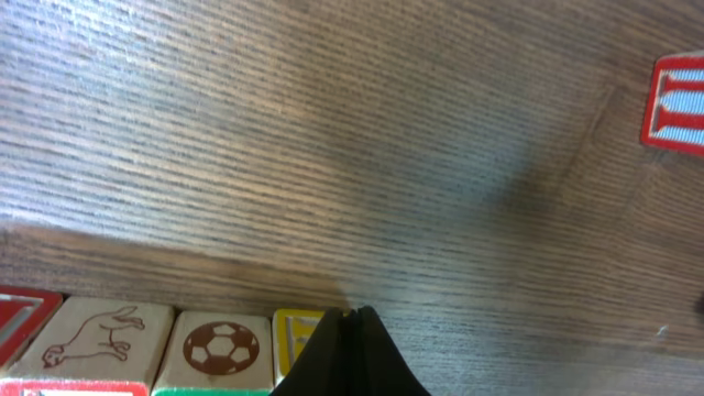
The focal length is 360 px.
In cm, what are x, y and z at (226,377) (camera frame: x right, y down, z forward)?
(-3.3, 4.7, 9.3)

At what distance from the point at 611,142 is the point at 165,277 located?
0.159 m

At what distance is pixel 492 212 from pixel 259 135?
8.4 centimetres

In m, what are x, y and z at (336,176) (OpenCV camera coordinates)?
(-0.005, -0.007, 0.110)

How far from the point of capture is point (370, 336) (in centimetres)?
7.4

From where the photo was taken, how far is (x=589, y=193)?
13.5 centimetres

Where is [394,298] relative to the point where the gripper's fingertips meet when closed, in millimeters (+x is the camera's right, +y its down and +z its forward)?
(16, 3, 37)

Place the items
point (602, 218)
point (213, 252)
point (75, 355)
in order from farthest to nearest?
1. point (602, 218)
2. point (213, 252)
3. point (75, 355)

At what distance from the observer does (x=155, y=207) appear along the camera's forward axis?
0.101m

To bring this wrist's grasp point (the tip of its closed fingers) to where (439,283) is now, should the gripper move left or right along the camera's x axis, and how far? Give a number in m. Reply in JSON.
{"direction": "right", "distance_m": 0.034}

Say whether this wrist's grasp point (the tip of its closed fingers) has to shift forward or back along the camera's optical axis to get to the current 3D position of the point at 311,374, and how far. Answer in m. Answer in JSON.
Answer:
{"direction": "back", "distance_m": 0.035}

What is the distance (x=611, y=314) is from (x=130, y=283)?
19.9cm

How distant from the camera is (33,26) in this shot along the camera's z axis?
0.081m

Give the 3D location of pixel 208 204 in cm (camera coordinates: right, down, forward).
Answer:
(-4.2, 0.1, 10.4)

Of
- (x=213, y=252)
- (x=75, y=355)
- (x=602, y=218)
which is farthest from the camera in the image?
(x=602, y=218)

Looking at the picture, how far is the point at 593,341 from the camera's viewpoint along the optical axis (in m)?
0.169

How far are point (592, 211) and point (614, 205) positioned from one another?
0.034 feet

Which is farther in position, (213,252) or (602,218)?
(602,218)

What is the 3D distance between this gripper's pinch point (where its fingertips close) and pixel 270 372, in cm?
2.6

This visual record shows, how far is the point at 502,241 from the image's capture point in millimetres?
134

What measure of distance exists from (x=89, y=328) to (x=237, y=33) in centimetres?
8.7

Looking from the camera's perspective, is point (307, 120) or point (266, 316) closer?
point (307, 120)

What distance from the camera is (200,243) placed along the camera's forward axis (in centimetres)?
10.8

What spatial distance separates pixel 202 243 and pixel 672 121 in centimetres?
15.8

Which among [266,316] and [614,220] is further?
[614,220]

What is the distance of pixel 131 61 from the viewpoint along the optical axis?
0.285ft

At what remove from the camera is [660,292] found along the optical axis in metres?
0.167
